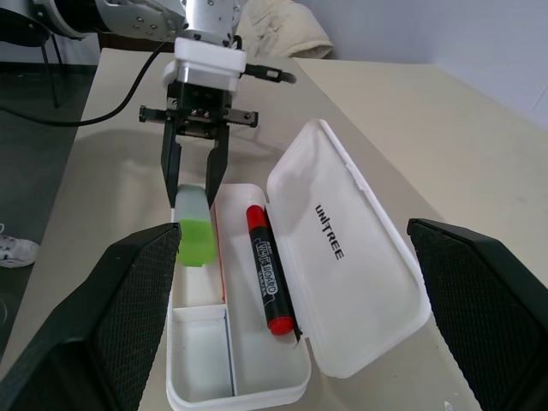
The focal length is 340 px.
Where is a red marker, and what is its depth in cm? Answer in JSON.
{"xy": [280, 321], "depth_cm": 22.4}
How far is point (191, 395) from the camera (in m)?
0.201
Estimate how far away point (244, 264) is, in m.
0.280
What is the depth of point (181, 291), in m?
0.258
